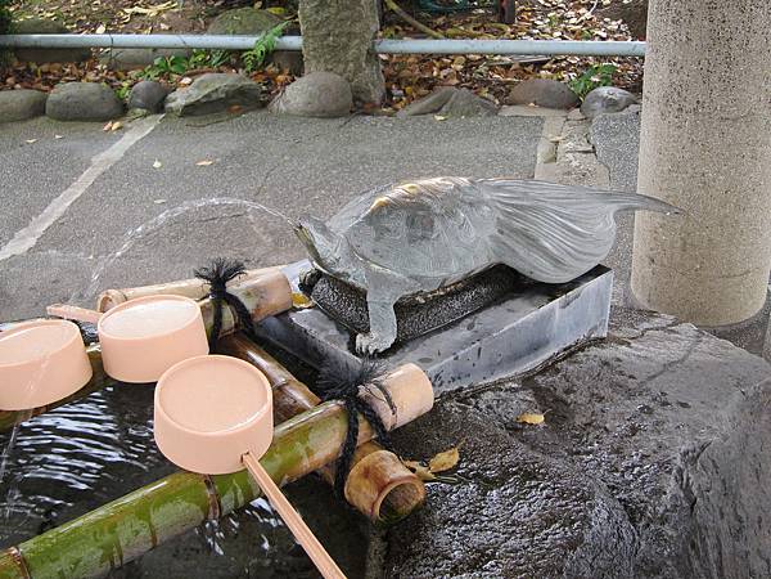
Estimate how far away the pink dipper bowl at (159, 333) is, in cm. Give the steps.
Opposite edges: (98, 338), (207, 338)
Physical span ≈ 20.3 cm
Apparent span = 207 − 98 = 109 px
Focal length ≈ 860 px
Depth = focal length × physical span ÷ apparent span = 860 × 20.3 ÷ 109 = 160.2 cm
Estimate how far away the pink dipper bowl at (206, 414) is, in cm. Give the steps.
Opposite edges: (213, 354), (213, 475)
Physical span ≈ 19.1 cm
Apparent span = 475 − 354 = 121 px
Depth = focal length × physical span ÷ apparent span = 860 × 19.1 ÷ 121 = 135.8 cm
